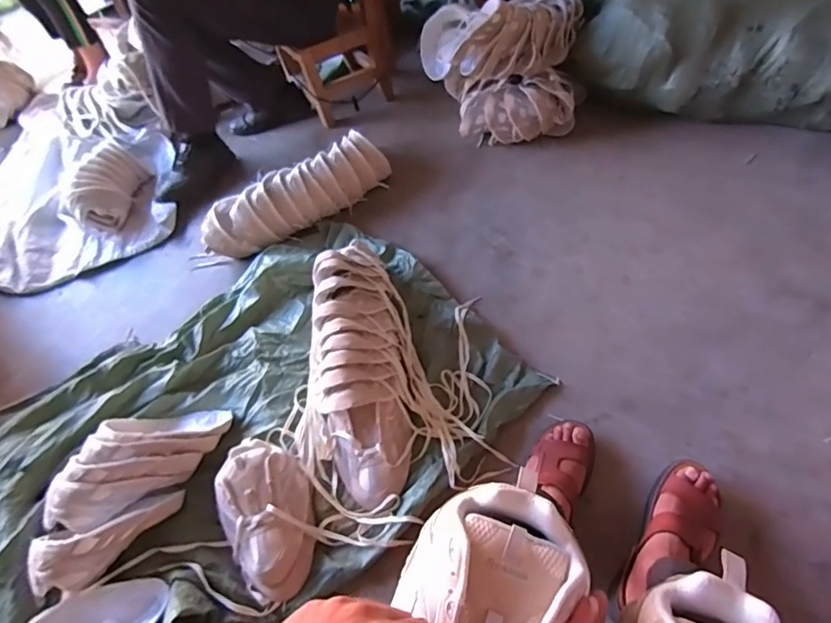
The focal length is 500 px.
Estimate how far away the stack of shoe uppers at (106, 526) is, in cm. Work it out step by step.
Opposite edges: (37, 598), (225, 410)
True span ~ 47.0 cm
Apparent span = sqrt((225 - 37)**2 + (598 - 410)**2) = 266 px
Distance from the camera = focal length * true span / apparent span = 500 * 47.0 / 266 = 88.3 cm
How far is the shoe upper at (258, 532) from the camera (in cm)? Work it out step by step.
Opposite edges: (256, 439), (277, 603)
True span ~ 28.0 cm
Apparent span = sqrt((277 - 256)**2 + (603 - 439)**2) = 165 px
Distance from the camera = focal length * true span / apparent span = 500 * 28.0 / 165 = 84.8 cm
